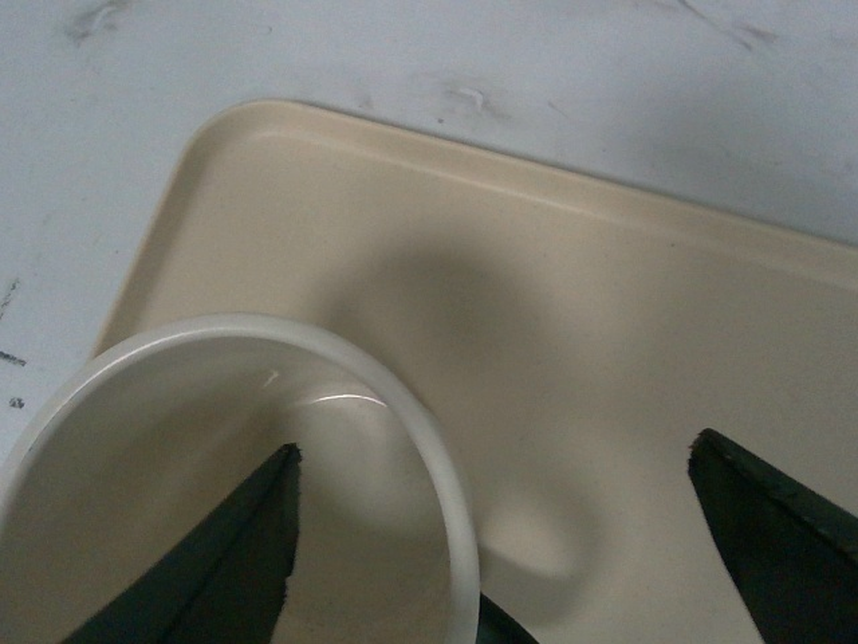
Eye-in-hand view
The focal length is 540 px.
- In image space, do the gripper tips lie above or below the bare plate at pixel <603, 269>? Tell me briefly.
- In the shot, the gripper tips are below the bare plate at pixel <603, 269>.
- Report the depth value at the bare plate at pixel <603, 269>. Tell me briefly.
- Maybe 18.4 centimetres.
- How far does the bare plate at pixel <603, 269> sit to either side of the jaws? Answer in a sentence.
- My estimate is 5.2 centimetres right.
